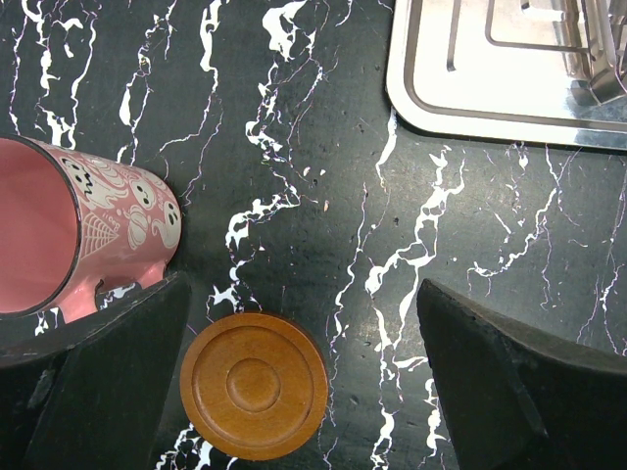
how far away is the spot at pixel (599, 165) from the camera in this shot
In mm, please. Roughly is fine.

259 mm

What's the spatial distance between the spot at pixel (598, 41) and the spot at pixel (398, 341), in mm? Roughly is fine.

244 mm

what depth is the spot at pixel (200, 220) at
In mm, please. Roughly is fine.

287 mm

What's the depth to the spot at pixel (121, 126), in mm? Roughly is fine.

289 mm

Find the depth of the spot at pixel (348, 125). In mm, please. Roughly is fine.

274 mm

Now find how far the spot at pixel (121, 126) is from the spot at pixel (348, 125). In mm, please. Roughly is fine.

171 mm

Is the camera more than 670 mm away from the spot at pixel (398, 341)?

No

